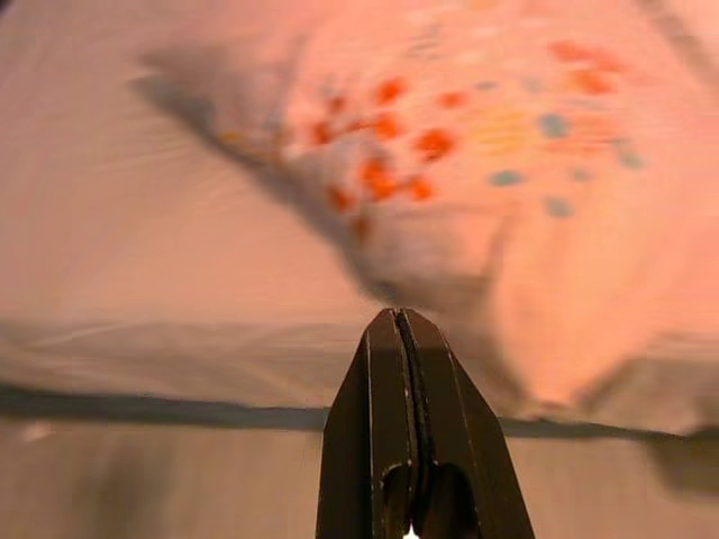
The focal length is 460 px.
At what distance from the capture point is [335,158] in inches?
17.12

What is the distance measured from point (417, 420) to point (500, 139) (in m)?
0.36

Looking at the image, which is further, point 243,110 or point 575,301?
point 243,110

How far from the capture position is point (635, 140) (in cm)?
40.0

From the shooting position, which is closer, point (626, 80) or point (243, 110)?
point (626, 80)

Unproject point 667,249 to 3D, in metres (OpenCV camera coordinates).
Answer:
(0.254, -0.009, 0.378)

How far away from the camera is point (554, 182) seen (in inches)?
14.80

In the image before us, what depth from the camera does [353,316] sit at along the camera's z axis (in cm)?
46.4

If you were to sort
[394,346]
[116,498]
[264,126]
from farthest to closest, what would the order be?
[116,498], [264,126], [394,346]

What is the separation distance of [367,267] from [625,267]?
228 mm

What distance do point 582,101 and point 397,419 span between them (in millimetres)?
425

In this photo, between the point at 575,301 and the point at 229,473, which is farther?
the point at 229,473

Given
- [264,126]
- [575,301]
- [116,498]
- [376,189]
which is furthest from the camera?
[116,498]

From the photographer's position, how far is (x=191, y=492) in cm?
79.6

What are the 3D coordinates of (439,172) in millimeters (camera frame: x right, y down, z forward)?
(65, -77, 392)

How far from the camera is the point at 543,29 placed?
1.491 ft

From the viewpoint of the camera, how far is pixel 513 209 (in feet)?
1.22

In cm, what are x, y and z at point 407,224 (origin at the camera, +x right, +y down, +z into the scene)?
(3.8, -3.2, 39.7)

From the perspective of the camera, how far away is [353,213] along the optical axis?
1.438 ft

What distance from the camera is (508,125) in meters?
0.40

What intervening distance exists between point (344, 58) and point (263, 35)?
0.354ft

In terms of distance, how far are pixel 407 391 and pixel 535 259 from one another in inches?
12.19

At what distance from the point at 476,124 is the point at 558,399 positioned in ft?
0.78
